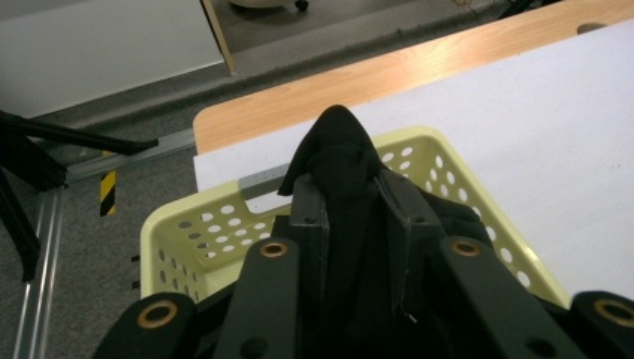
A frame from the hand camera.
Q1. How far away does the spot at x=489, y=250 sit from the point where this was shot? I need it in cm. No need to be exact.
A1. 7 cm

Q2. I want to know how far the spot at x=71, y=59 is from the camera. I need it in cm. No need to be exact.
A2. 112 cm

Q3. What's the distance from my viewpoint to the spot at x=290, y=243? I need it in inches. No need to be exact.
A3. 3 in

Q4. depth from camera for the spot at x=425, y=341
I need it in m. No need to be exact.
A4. 0.07 m

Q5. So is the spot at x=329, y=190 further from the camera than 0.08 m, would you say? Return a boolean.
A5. true

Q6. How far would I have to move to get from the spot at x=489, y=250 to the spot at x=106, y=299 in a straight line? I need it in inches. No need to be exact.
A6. 42 in

